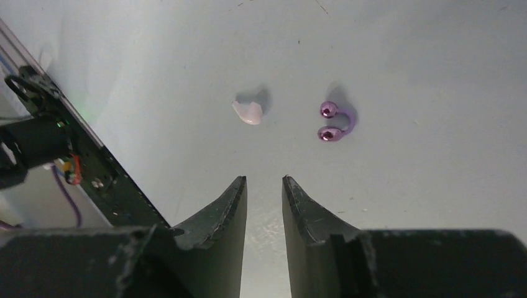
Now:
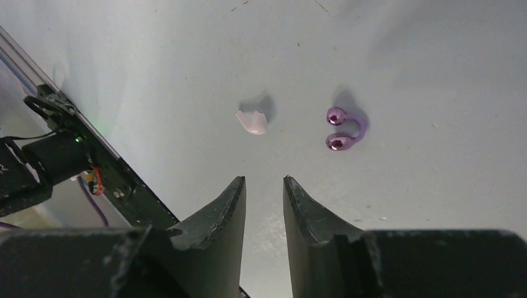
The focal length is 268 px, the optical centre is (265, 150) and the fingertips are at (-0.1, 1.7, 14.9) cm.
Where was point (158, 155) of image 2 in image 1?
[145, 144]
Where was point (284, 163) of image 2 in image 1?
[275, 155]
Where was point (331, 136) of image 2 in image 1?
[323, 128]
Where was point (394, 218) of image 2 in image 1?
[375, 210]
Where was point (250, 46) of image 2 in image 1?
[252, 41]
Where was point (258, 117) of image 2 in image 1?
[254, 108]
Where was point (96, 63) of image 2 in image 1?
[89, 47]
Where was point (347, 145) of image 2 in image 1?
[337, 137]
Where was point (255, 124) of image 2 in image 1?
[251, 114]
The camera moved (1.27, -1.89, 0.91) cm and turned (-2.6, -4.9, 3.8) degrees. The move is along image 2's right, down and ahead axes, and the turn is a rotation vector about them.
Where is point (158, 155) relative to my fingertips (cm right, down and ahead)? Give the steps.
Same point in image 1: (145, 144)
Lens distortion: small
Corrected for the turn = (145, 144) rotated by (2.6, 4.9, -3.8) degrees = (171, 139)
Disparity in y = 139 - 155 = -16 px
Pixels from centre = 139 - 150 = -11 px
Depth = (focal length · move down - pixels from centre · move ahead) / disparity = (268 · (-1.89) - (-11) · 0.91) / (-16) = (-506.52 - (-10.01)) / (-16) = -496.51 / (-16) = 31.0 cm
Right of the camera = (x - centre x) · depth / focal length = (158 - 265) · 31.0 / 268 = -12.4 cm
Down from the camera = (y - centre y) · depth / focal length = (155 - 150) · 31.0 / 268 = 0.6 cm
Offset = (right, down, depth) - fingertips = (-12.4, 0.6, 31.0) - (-0.1, 1.7, 14.9) = (-12.3, -1.1, 16.1) cm
Would closing now pinch that exact spot? no
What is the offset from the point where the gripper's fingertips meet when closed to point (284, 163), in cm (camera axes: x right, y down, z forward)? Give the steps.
Same point in image 1: (275, 155)
Lens distortion: small
Corrected for the turn = (275, 155) rotated by (2.6, 4.9, -3.8) degrees = (298, 141)
Disparity in y = 141 - 163 = -22 px
Pixels from centre = 141 - 150 = -9 px
Depth = (focal length · move down - pixels from centre · move ahead) / disparity = (268 · (-1.89) - (-9) · 0.91) / (-22) = (-506.52 - (-8.19)) / (-22) = -498.33 / (-22) = 22.7 cm
Right of the camera = (x - centre x) · depth / focal length = (284 - 265) · 22.7 / 268 = 1.6 cm
Down from the camera = (y - centre y) · depth / focal length = (163 - 150) · 22.7 / 268 = 1.1 cm
Offset = (right, down, depth) - fingertips = (1.6, 1.1, 22.7) - (-0.1, 1.7, 14.9) = (1.7, -0.6, 7.8) cm
Would closing now pinch that exact spot? no
